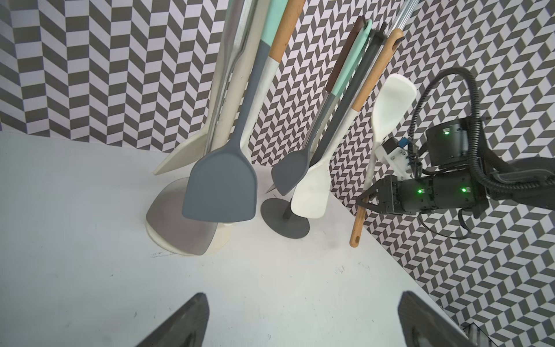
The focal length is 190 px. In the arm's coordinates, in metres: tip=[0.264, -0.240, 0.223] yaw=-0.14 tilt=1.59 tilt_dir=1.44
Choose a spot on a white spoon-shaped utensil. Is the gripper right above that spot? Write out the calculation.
White spoon-shaped utensil: pixel (310, 195)
Spot straight below the gripper: below the image
Offset right in the image ≈ 0.090 m
Offset up in the image ≈ 0.321 m
Image right, in the arm's axes = (cos(yaw), sin(yaw)) = (cos(-0.14), sin(-0.14)) = (0.990, -0.140)
Image up, in the arm's axes = (-sin(yaw), cos(yaw)) = (0.140, 0.990)
Move = offset right · image right + offset up · image up = 0.090 · (0.990, -0.140) + 0.321 · (0.140, 0.990) = (0.134, 0.305) m
Target = tip + move = (0.264, -0.240) + (0.134, 0.305) = (0.398, 0.065) m
Length of the move = √(0.134² + 0.305²) = 0.333 m
Lined up (within 0.02 m)? 0.333 ≥ 0.02, so no
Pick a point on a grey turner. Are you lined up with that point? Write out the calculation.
Grey turner: pixel (220, 186)
Spot straight below the gripper: below the image
Offset right in the image ≈ -0.074 m
Offset up in the image ≈ 0.168 m
Image right, in the arm's axes = (cos(yaw), sin(yaw)) = (cos(-0.14), sin(-0.14)) = (0.990, -0.140)
Image up, in the arm's axes = (-sin(yaw), cos(yaw)) = (0.140, 0.990)
Move = offset right · image right + offset up · image up = -0.074 · (0.990, -0.140) + 0.168 · (0.140, 0.990) = (-0.050, 0.177) m
Target = tip + move = (0.264, -0.240) + (-0.050, 0.177) = (0.214, -0.063) m
Length of the move = √((-0.050)² + 0.177²) = 0.184 m
Lined up (within 0.02 m)? 0.184 ≥ 0.02, so no
